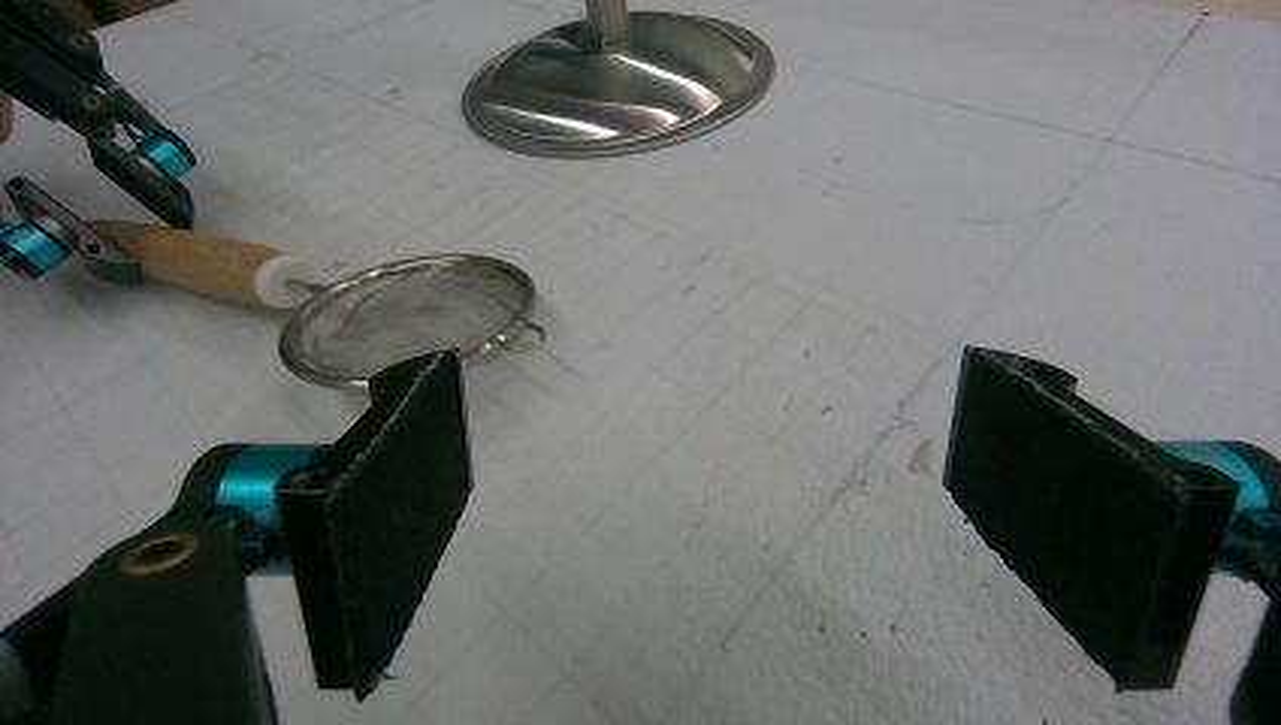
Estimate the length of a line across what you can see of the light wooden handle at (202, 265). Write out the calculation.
Real span ~ 1.9 cm
Opposite edges: (197, 291), (208, 235)
Span in pixels = sqrt((208 - 197)**2 + (291 - 235)**2) = 57 px
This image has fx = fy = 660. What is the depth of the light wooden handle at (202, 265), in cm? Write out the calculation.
Distance = focal length * real span / span in pixels = 660 * 1.9 / 57 = 22.0 cm
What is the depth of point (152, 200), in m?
0.23
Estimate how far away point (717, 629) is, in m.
0.13
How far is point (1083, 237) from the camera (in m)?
0.20
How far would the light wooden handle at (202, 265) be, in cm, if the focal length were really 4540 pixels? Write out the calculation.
Distance = focal length * real span / span in pixels = 4540 * 1.9 / 57 = 151.3 cm
